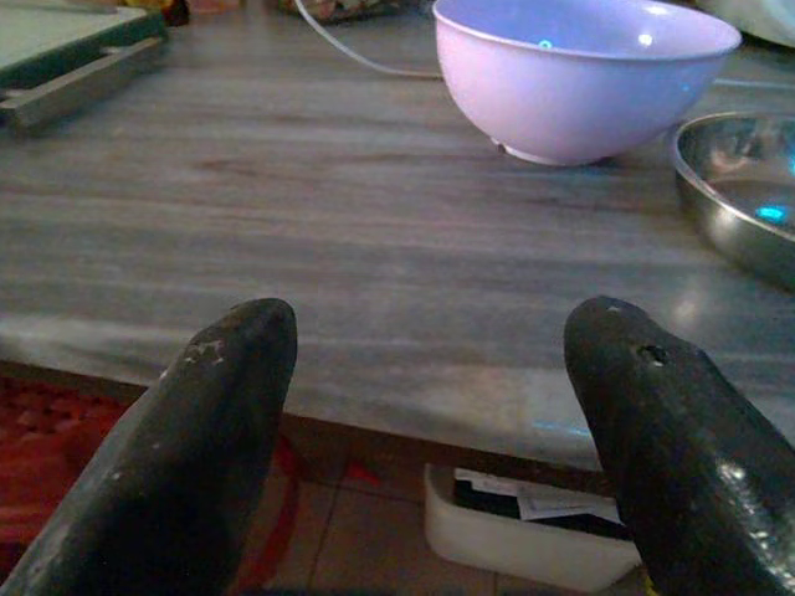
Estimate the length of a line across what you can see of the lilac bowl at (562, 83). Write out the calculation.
Actual size ≈ 12.2 cm
Opposite edges: (445, 83), (712, 83)
Apparent size = 712 - 445 = 267 px
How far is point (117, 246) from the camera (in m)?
0.218
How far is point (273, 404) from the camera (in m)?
0.087
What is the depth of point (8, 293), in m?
0.192
